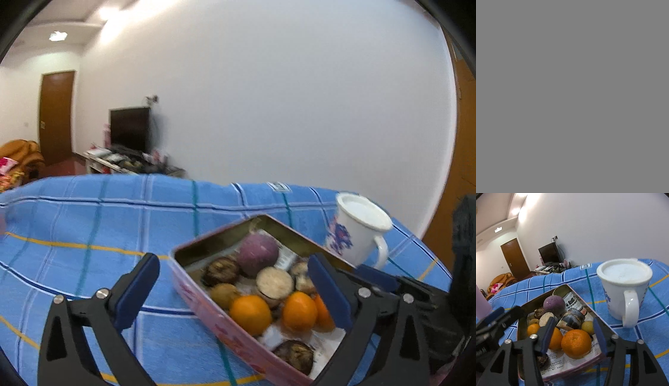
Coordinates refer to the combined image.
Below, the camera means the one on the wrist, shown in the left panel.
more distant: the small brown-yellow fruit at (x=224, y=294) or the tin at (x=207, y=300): the small brown-yellow fruit
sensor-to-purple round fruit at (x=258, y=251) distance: 189 mm
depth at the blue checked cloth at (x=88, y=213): 214 mm
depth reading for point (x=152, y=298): 159 mm
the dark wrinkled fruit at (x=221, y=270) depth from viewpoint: 182 mm
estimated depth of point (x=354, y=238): 198 mm
